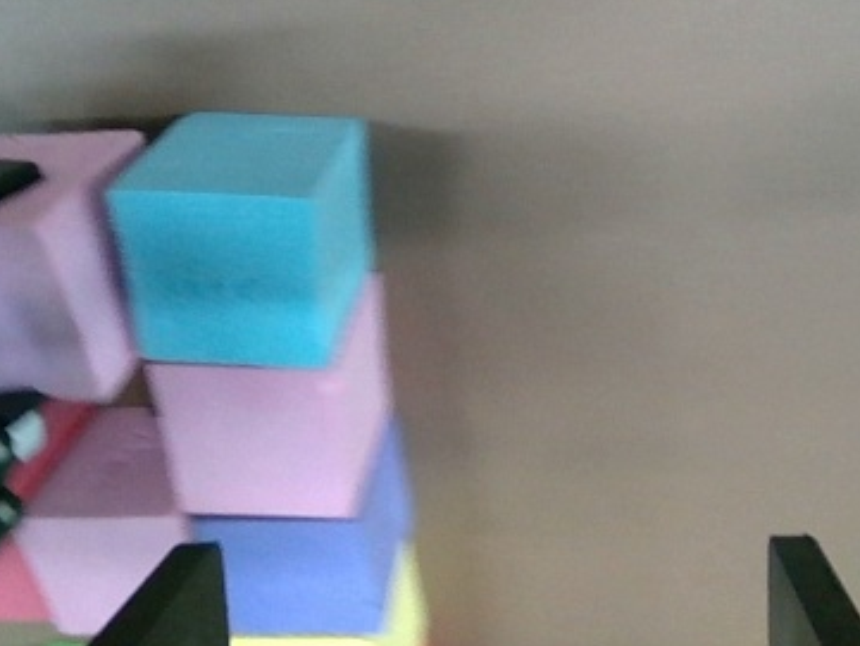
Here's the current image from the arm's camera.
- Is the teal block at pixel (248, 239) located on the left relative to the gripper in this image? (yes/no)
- Yes
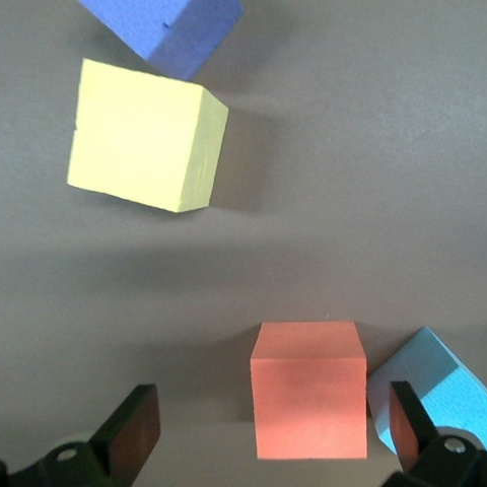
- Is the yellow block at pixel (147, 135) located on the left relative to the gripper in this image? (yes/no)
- Yes
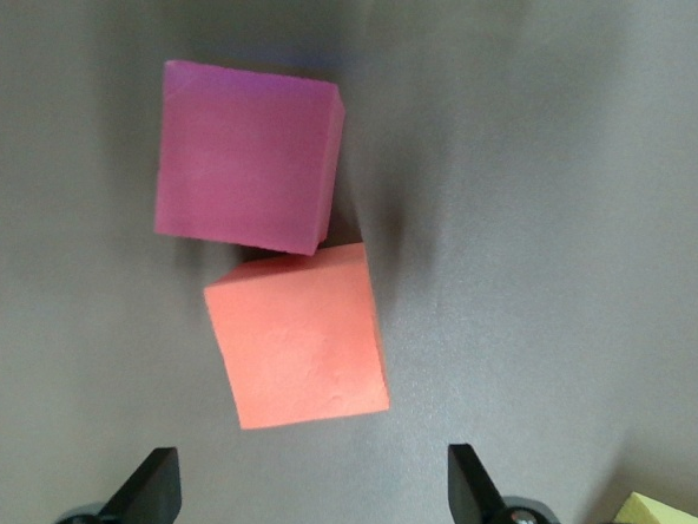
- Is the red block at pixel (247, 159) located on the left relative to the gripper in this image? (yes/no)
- Yes
